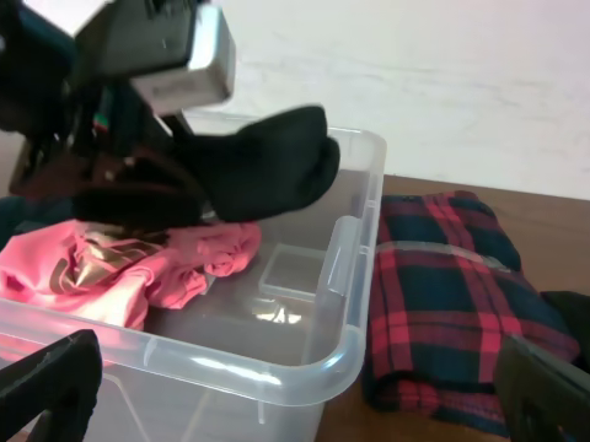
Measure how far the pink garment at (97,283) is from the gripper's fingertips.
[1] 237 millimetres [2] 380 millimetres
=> 1
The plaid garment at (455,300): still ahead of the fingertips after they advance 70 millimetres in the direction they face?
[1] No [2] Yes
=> 2
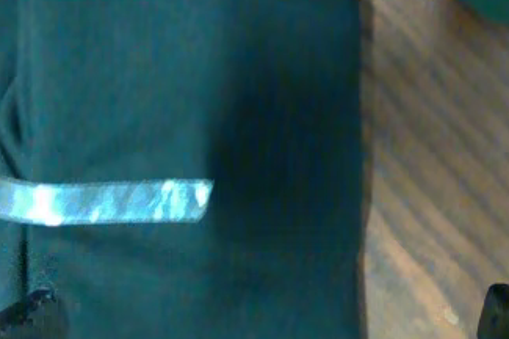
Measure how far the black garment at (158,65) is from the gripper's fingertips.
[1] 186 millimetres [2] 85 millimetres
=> 2
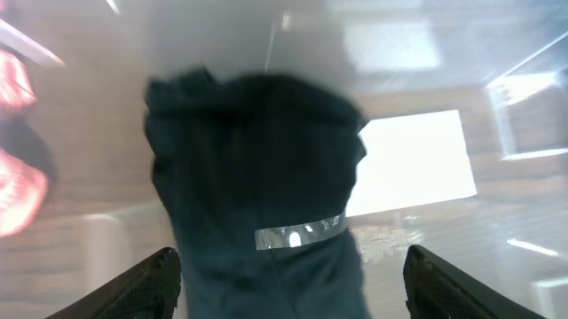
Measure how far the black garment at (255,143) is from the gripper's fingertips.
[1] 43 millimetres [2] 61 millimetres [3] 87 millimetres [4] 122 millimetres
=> 3
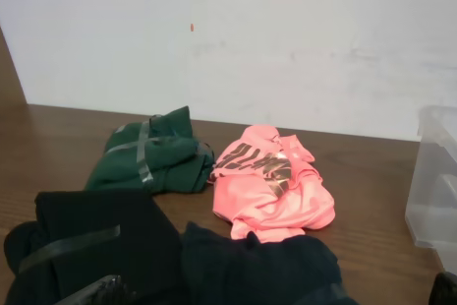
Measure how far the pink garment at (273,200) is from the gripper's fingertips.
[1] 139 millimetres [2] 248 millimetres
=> 2
